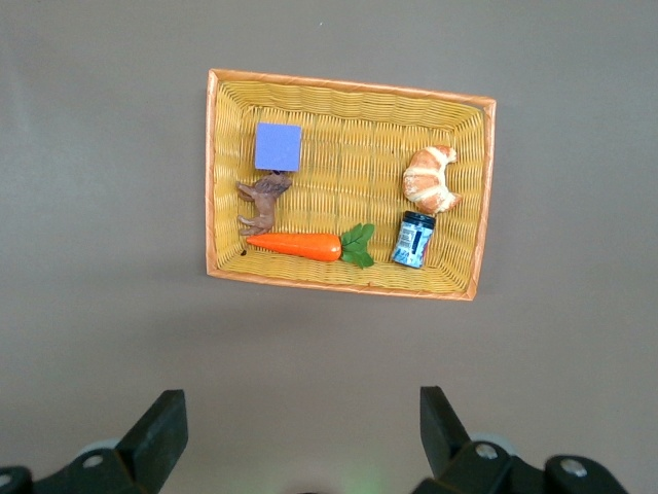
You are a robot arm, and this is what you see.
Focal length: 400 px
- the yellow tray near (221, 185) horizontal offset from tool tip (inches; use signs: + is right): -6
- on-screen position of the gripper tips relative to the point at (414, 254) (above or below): below
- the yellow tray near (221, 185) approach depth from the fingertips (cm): 41
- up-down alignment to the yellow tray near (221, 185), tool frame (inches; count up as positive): 4
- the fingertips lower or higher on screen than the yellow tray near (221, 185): lower
